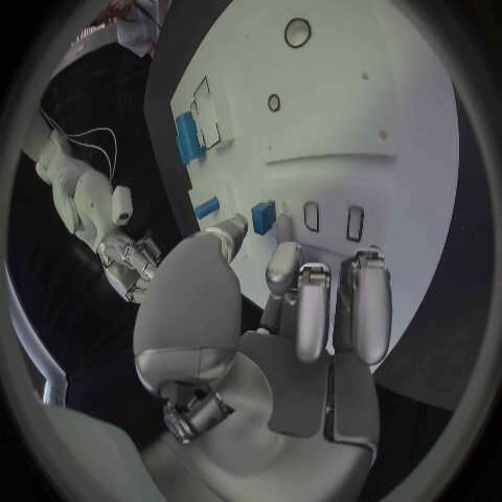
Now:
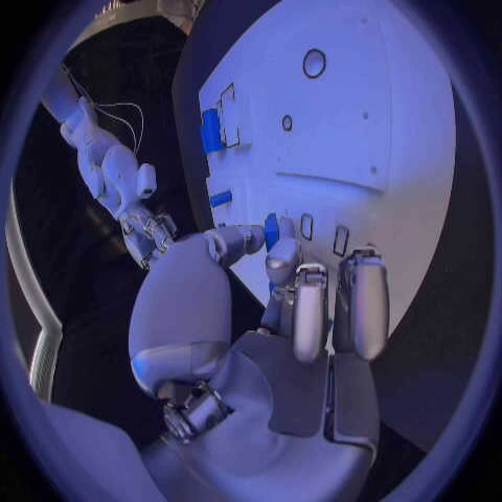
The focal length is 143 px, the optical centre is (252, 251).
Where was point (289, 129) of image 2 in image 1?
[276, 109]
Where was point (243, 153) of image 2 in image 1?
[226, 151]
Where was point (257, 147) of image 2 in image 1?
[241, 141]
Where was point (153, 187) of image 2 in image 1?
[129, 211]
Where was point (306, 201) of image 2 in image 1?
[307, 187]
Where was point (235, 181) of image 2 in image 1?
[221, 185]
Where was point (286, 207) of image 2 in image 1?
[283, 199]
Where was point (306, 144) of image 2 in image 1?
[300, 122]
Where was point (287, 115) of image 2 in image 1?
[273, 94]
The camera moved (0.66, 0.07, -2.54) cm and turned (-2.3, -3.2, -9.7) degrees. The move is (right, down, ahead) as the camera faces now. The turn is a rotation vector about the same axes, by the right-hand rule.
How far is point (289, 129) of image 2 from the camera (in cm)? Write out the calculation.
Match in image 1: (276, 109)
Lens distortion: too large to triangulate
Estimated depth ~ 11.8 cm
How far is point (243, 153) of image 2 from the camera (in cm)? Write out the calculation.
Match in image 1: (226, 151)
Lens distortion: too large to triangulate
Estimated depth ~ 18.7 cm
